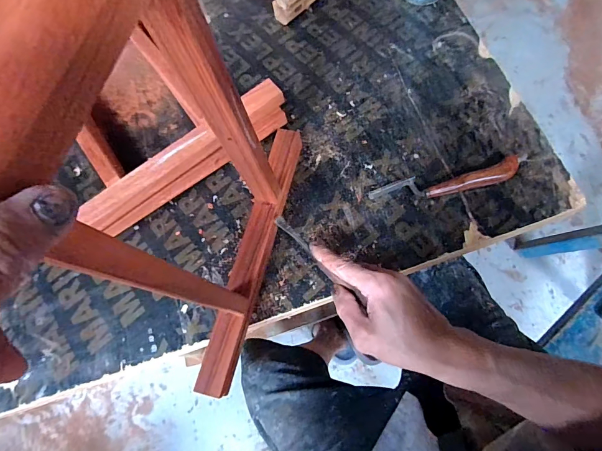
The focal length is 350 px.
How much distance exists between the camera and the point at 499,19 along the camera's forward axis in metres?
1.28

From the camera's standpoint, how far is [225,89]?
0.827 ft

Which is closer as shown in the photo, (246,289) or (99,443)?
(246,289)

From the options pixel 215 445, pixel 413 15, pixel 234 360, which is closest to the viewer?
pixel 234 360

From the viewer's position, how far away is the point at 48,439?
42.72 inches

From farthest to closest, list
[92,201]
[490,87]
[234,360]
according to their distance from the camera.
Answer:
[490,87]
[92,201]
[234,360]

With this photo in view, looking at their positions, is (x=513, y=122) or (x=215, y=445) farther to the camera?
(x=215, y=445)

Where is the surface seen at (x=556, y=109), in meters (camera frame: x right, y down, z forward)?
(0.899, -0.408, 1.168)

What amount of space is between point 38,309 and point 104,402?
80.1cm

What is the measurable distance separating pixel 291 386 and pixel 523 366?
39.1 cm

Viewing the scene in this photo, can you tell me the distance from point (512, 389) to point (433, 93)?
15.23 inches

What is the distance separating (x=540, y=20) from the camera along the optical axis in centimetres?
127.5

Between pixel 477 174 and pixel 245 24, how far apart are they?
43.3cm

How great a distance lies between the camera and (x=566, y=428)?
0.27 m

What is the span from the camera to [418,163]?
0.46 m

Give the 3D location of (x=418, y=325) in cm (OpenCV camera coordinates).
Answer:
(10.6, 8.9, 30.5)

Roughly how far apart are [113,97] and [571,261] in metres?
1.24

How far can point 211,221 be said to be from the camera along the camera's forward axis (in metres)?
0.47

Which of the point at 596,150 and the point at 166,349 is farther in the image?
the point at 596,150

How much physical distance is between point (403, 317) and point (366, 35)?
17.33 inches

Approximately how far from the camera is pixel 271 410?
57.3 cm

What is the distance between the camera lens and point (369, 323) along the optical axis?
31.9cm

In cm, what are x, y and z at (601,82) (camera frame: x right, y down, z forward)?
(105.9, -50.2, 115.6)
